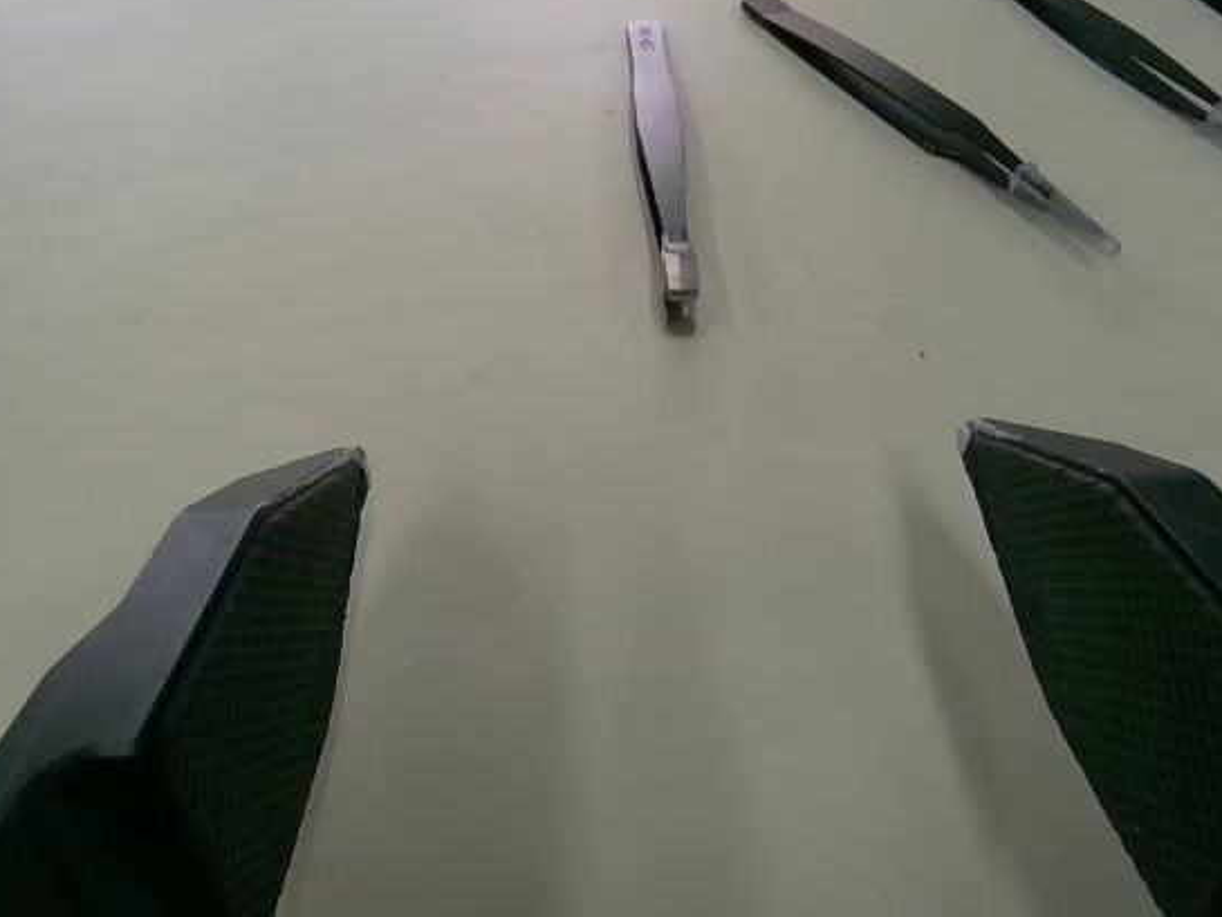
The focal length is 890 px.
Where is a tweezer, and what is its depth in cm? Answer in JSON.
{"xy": [920, 110], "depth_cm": 17.7}
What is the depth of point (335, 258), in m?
0.15
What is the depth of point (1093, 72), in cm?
20.0
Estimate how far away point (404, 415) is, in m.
0.13
